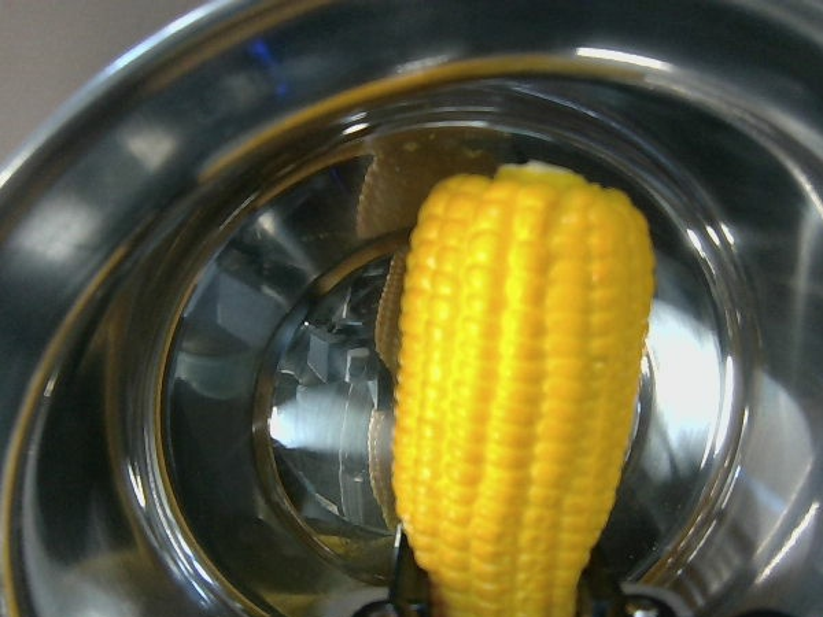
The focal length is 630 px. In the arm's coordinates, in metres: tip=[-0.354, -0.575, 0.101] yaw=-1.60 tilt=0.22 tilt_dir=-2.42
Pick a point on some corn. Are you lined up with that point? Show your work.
Corn: pixel (528, 287)
Where the gripper would land: (491, 559)
Error right in the picture ~ -0.001 m
Error up in the picture ~ 0.076 m
Picture right, in the arm's axes = (cos(yaw), sin(yaw)) = (cos(-1.60), sin(-1.60)) = (-0.029, -1.000)
Picture up, in the arm's axes = (-sin(yaw), cos(yaw)) = (1.000, -0.029)
Move = error right * picture right + error up * picture up = -0.001 * (-0.029, -1.000) + 0.076 * (1.000, -0.029) = (0.076, -0.001) m
Target = tip + move = (-0.354, -0.575) + (0.076, -0.001) = (-0.278, -0.576) m
Distance to move = sqrt(0.076**2 + (-0.001)**2) = 0.076 m
Lined up (within 0.02 m)? 0.076 >= 0.02, so no
